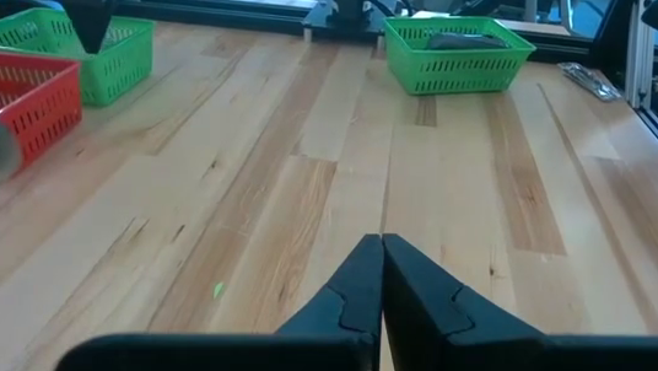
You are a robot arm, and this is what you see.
Looking at this photo, is the spot at pixel <598, 192> or the spot at pixel <227, 4> farther from where the picture was taken? -> The spot at pixel <227, 4>
Need depth of the spot at pixel <290, 214> from the camera. Use millimeters. -> 300 mm
Is it more than 600 mm from the camera to the spot at pixel <15, 36>? (yes/no) -> No
Give me the range from the camera to the spot at pixel <80, 254>. Use millimeters. -> 267 mm
Depth reading at the spot at pixel <636, 328>? Use millimeters. -> 229 mm
From where this photo was taken, how far away is the spot at pixel <143, 109>? Use millimeters. -> 410 mm
